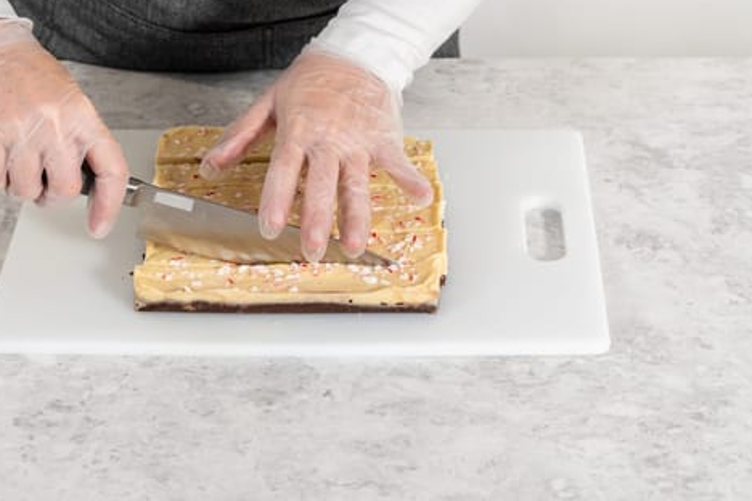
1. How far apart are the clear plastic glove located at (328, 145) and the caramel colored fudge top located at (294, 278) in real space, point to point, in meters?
0.10 metres
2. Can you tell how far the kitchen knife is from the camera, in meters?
1.43 metres
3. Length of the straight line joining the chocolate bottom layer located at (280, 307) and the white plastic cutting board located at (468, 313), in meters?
0.13 metres
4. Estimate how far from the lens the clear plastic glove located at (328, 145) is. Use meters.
1.43 metres
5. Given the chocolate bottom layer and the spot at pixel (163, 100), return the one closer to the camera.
the chocolate bottom layer
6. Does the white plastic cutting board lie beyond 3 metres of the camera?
no
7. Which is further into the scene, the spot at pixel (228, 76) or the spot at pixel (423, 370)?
the spot at pixel (228, 76)
